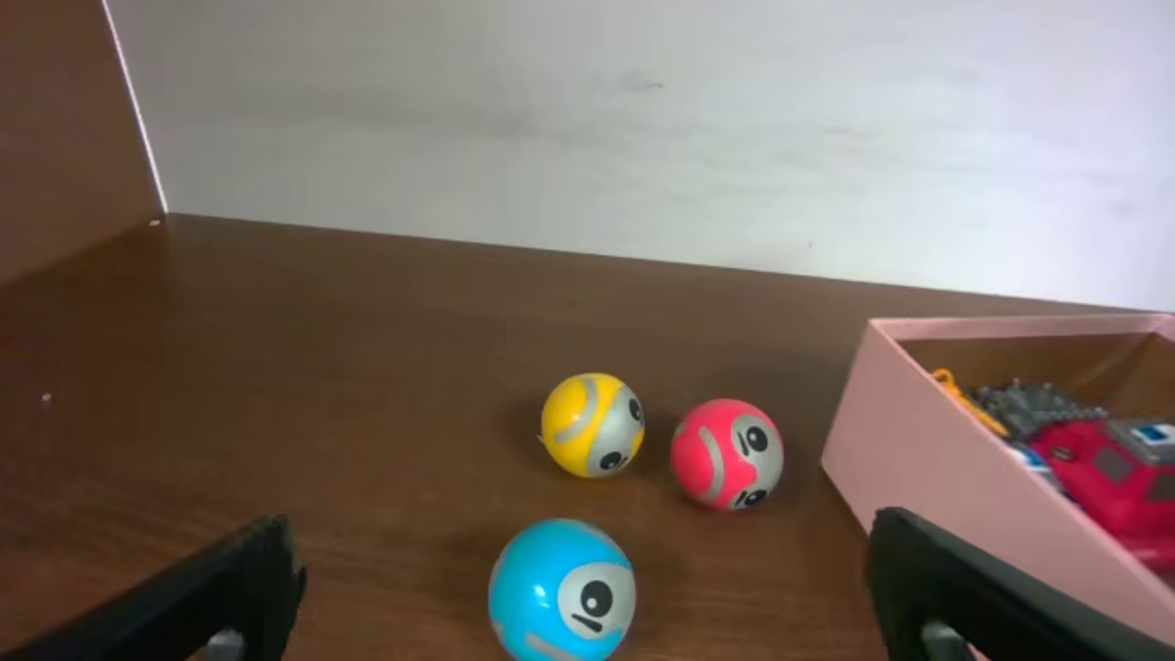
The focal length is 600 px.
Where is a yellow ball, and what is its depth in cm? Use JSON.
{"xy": [593, 414], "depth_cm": 31.9}
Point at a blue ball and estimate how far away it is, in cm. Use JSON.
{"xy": [560, 579], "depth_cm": 22.0}
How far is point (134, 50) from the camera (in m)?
0.604
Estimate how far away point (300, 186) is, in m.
0.649
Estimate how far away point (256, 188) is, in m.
0.657
